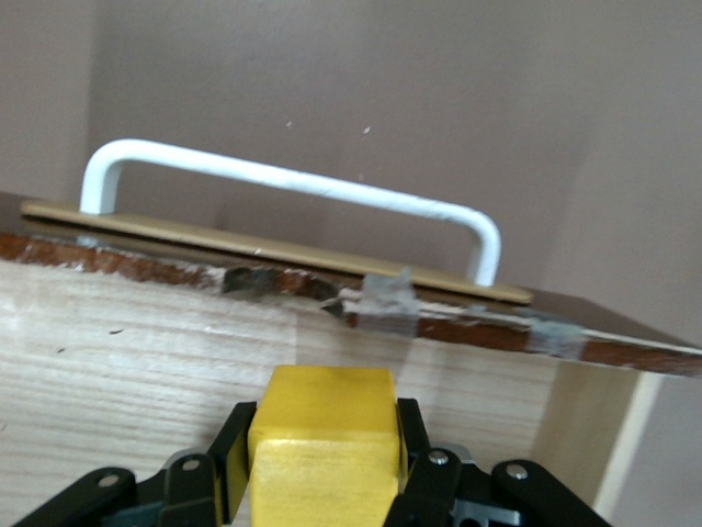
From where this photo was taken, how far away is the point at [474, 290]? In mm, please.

Its depth is about 167mm.

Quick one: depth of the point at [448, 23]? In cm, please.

Looks like 28.7cm.

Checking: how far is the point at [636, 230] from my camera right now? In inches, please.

13.4in.

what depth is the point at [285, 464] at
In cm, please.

I'd say 13.5cm.

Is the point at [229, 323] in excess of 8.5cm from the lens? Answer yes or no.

Yes.

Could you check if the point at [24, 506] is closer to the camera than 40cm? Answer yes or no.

Yes.

